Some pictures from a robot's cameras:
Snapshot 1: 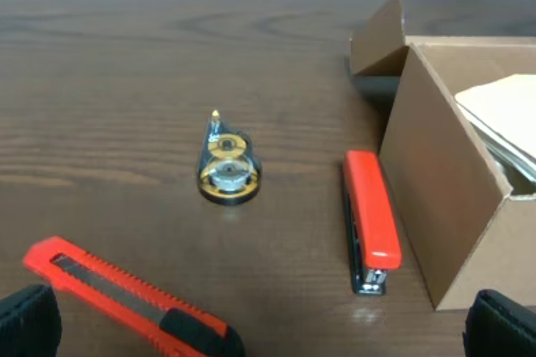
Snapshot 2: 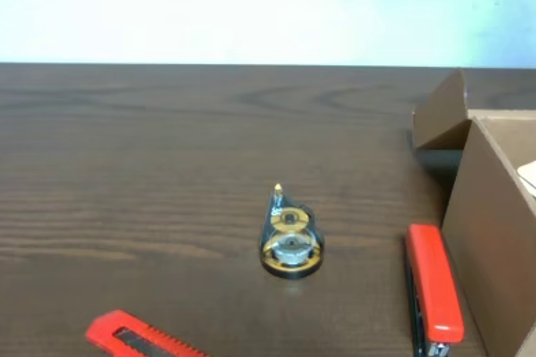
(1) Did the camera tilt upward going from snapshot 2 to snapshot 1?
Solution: No
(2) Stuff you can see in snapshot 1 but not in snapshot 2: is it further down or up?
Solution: Down
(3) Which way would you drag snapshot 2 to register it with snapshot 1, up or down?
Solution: Up
